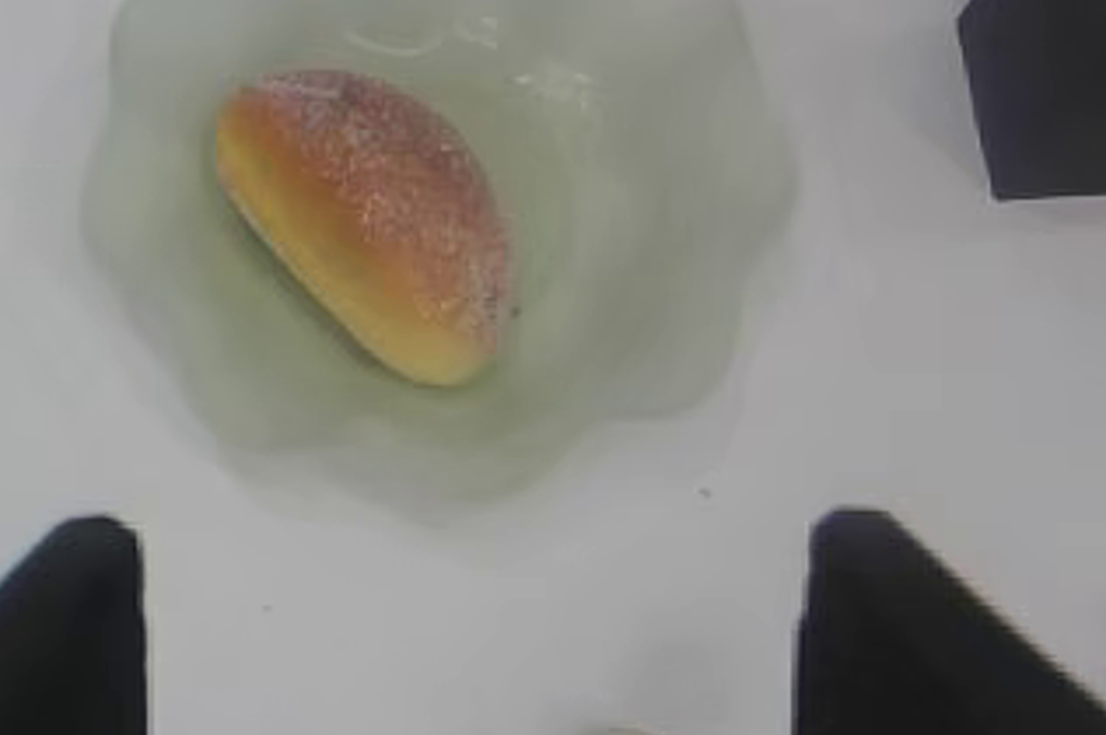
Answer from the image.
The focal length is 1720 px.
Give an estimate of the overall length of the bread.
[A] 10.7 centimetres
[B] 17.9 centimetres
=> [A] 10.7 centimetres
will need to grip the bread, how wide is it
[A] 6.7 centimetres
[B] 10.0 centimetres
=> [A] 6.7 centimetres
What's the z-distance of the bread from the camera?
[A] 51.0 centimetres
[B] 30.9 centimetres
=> [A] 51.0 centimetres
